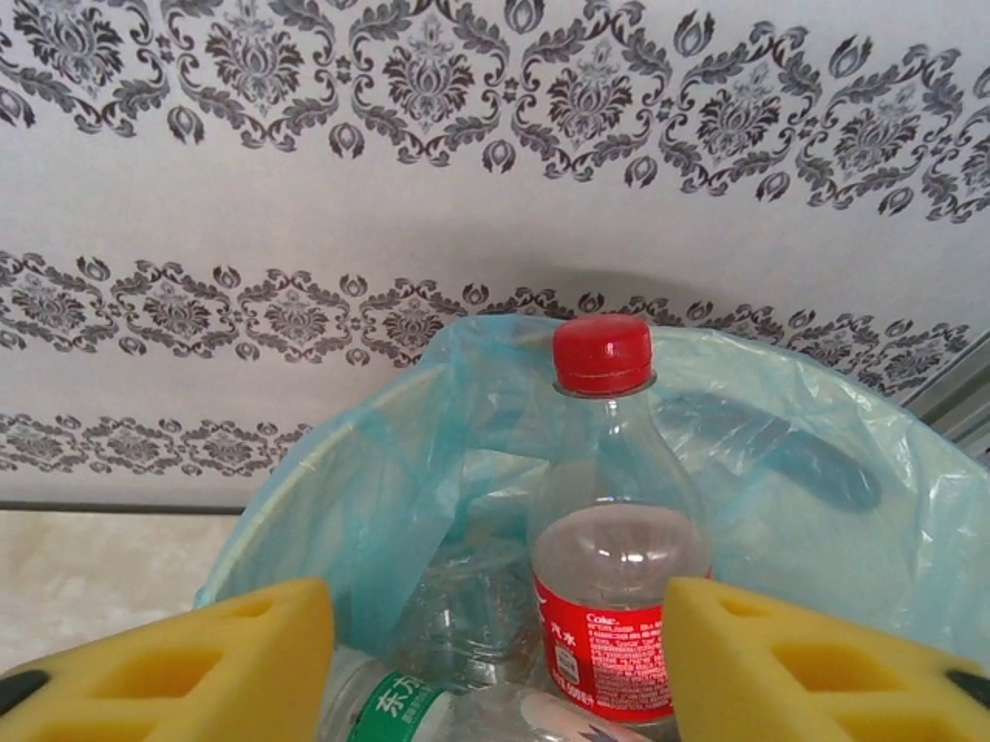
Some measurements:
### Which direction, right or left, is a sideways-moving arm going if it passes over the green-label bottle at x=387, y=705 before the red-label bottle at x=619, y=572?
right

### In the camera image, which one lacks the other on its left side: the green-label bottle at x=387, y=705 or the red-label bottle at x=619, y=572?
the green-label bottle

